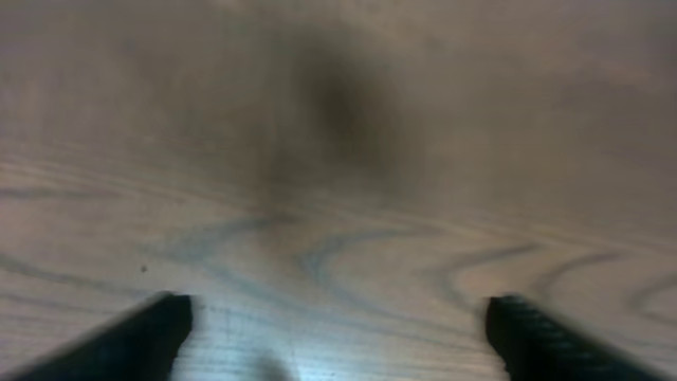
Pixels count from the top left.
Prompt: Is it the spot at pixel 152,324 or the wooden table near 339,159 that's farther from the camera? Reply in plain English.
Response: The wooden table near 339,159 is further.

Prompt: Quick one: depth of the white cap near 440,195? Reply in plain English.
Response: I don't see any white cap in this image.

